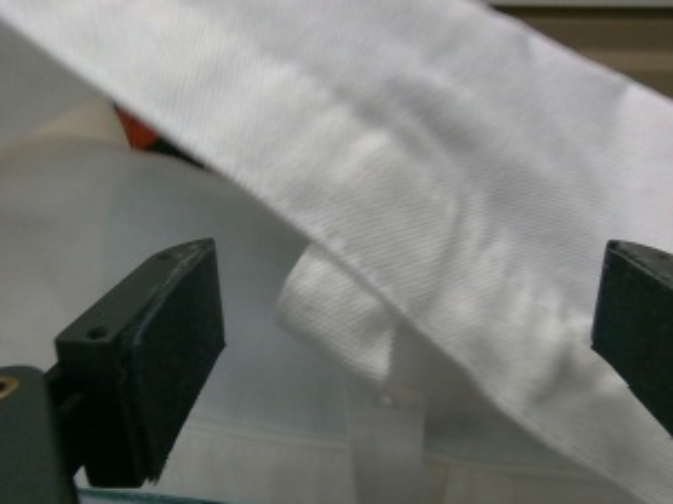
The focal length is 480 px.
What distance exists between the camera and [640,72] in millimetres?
1331

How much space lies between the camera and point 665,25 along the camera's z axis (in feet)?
4.102

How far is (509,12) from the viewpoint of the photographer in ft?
4.314

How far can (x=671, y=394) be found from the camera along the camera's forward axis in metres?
0.076

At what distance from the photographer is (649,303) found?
0.081 metres

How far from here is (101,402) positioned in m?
0.072

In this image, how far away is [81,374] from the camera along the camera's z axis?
2.79 inches
